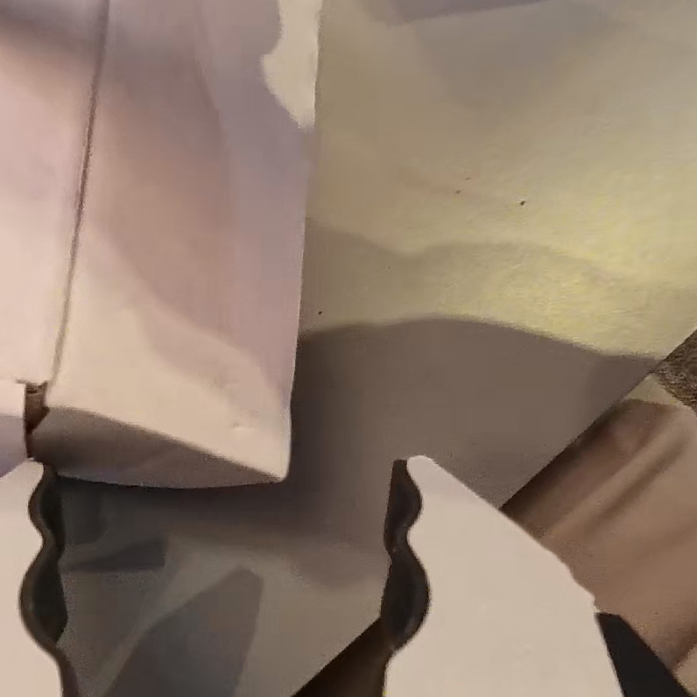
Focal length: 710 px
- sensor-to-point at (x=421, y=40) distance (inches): 9.8
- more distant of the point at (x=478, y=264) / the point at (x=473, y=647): point at (x=478, y=264)
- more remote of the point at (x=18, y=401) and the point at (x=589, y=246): point at (x=589, y=246)
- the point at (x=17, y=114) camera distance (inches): 5.0
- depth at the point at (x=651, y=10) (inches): 11.7
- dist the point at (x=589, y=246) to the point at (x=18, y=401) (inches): 7.3
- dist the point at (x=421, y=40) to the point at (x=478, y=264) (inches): 2.9
